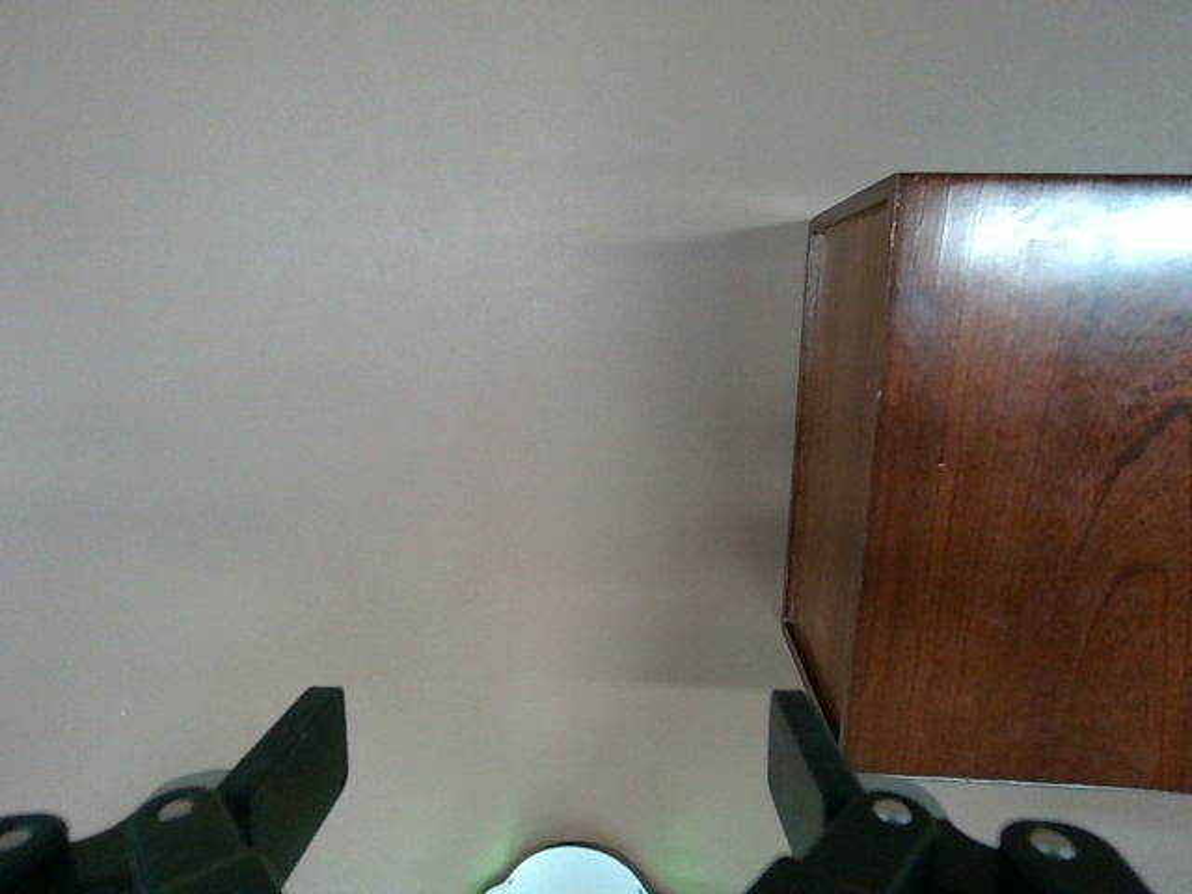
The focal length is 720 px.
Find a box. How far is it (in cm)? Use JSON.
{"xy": [1006, 468], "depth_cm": 38.9}
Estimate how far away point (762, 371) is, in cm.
59.4
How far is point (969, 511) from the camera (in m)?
0.395
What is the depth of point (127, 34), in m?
0.576
